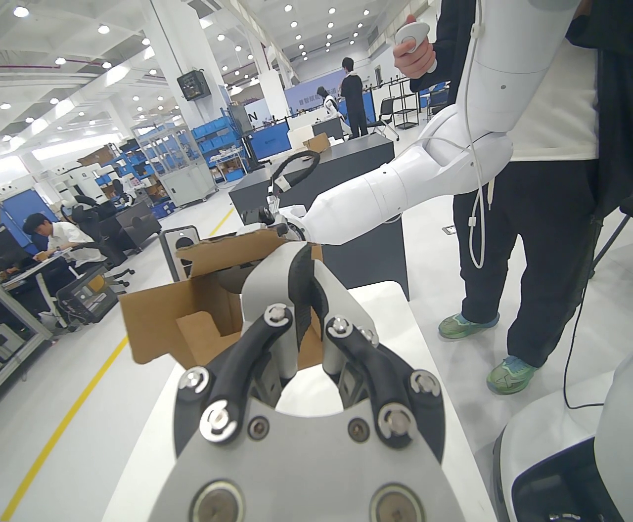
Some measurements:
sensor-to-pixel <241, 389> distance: 0.2 feet
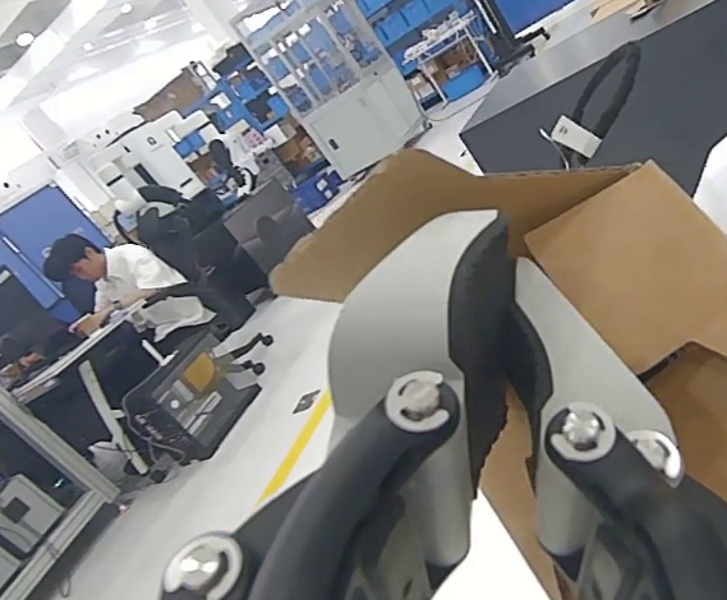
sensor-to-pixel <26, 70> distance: 22.0 feet
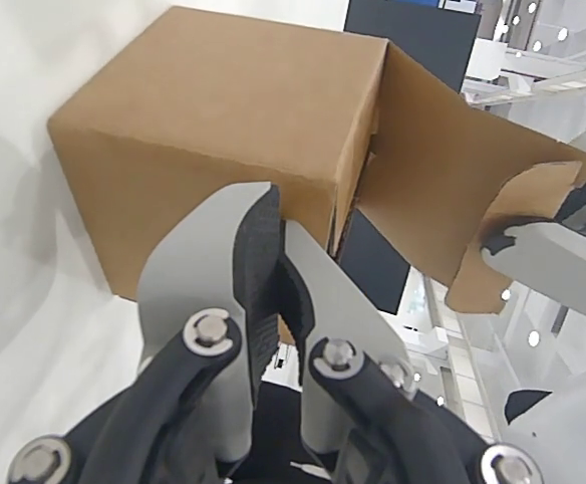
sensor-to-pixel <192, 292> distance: 0.3 feet
